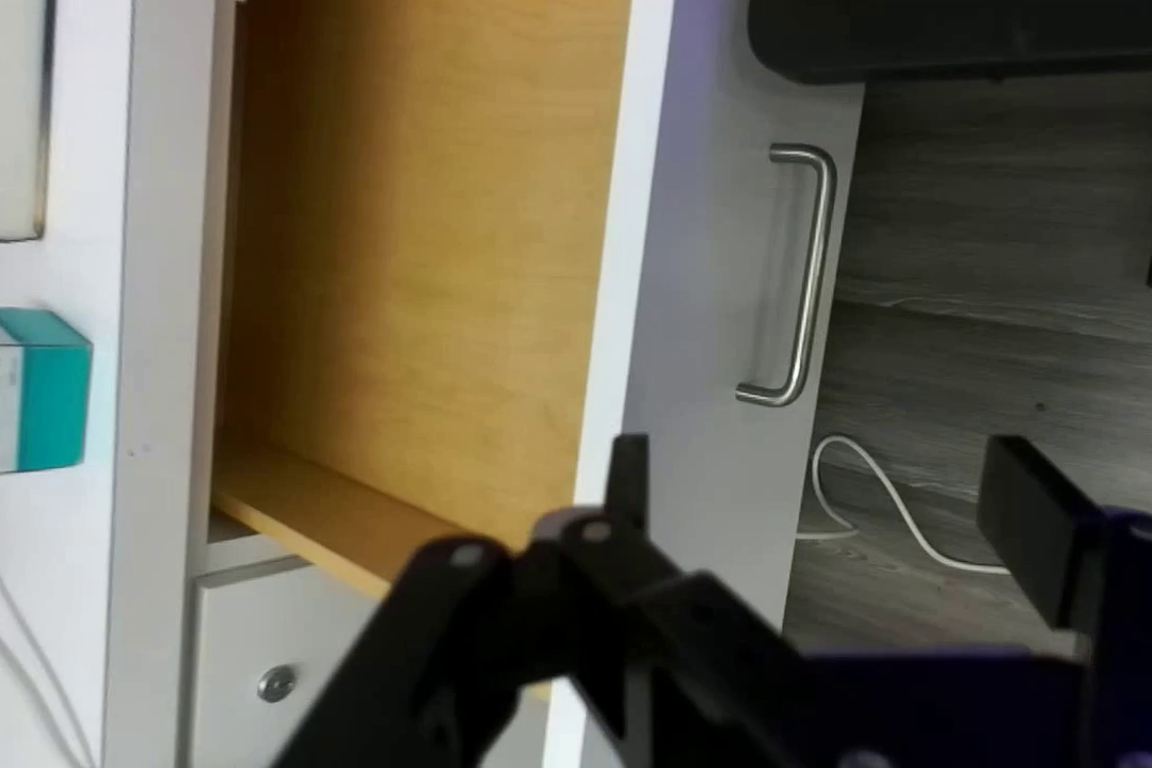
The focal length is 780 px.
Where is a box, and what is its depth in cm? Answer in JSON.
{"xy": [34, 350], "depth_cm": 41.6}
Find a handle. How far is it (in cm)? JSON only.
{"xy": [787, 153], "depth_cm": 32.0}
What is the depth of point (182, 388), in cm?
44.9
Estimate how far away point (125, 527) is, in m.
0.434
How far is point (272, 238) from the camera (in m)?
0.599
